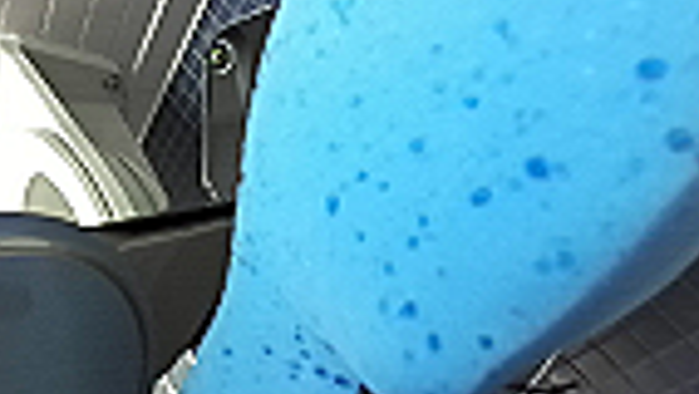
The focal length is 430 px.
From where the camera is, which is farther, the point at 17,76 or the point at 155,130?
the point at 155,130

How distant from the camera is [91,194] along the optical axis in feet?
2.358

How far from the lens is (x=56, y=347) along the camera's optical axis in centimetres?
15.3

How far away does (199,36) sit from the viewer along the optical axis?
107.0cm

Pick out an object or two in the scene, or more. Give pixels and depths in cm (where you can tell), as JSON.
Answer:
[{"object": "floor", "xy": [671, 317], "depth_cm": 65.4}, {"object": "sponge", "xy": [475, 179]}]

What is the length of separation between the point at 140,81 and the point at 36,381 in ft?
3.479

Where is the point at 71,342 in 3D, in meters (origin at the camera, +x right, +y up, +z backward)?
(-0.106, -0.056, -0.156)

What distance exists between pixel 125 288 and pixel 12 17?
36.88 inches

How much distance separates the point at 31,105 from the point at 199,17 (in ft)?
1.529

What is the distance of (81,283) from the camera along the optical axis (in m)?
0.156

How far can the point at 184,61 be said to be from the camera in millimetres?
1064

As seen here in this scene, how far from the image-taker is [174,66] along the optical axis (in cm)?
109.0

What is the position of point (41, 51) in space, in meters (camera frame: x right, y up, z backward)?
(-0.633, 0.300, -0.849)

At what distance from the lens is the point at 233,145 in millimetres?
675

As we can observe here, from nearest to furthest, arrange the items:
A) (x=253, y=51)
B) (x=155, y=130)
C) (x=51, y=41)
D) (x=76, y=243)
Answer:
(x=76, y=243)
(x=253, y=51)
(x=51, y=41)
(x=155, y=130)

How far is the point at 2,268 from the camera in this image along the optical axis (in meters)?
0.137

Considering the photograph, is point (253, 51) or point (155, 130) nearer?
point (253, 51)

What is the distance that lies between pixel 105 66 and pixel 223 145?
0.506 m
